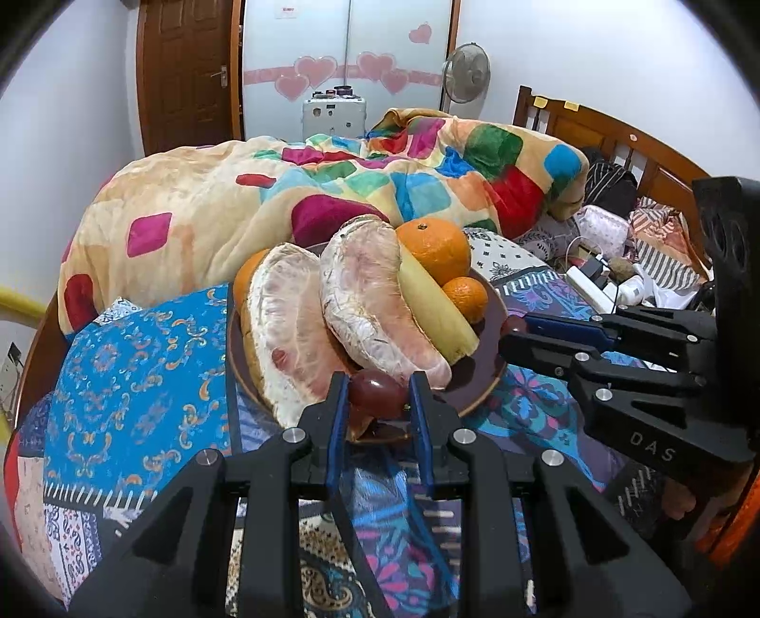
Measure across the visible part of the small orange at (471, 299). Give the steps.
Real size ≈ 3.2 cm
Endpoints: (454, 278), (484, 315)
Apparent size = sqrt((484 - 454)^2 + (315 - 278)^2) = 48 px
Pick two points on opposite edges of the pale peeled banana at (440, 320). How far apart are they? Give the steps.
Real size ≈ 6.1 cm
Endpoints: (400, 269), (468, 355)
Apparent size = sqrt((468 - 400)^2 + (355 - 269)^2) = 110 px
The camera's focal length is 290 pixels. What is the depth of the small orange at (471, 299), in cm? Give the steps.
Depth = focal length * real size / apparent size = 290 * 3.2 / 48 = 19.3 cm
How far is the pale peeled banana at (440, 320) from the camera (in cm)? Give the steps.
Depth = focal length * real size / apparent size = 290 * 6.1 / 110 = 16.1 cm
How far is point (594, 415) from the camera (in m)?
0.077
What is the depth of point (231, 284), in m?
0.245
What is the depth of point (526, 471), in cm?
6.3
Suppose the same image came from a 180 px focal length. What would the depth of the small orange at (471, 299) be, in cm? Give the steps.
Depth = focal length * real size / apparent size = 180 * 3.2 / 48 = 12.0 cm
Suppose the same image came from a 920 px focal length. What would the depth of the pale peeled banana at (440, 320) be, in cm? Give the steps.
Depth = focal length * real size / apparent size = 920 * 6.1 / 110 = 51.0 cm
